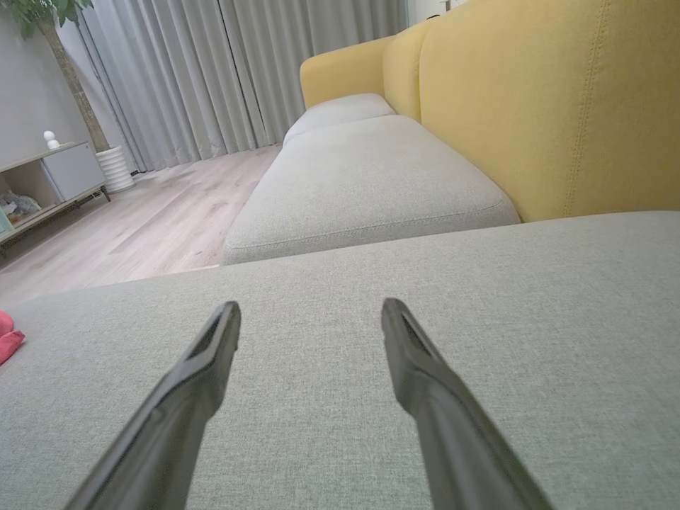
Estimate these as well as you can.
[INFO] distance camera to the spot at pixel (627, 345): 25.4 cm
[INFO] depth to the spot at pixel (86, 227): 223.6 cm
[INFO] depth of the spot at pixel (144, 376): 28.9 cm
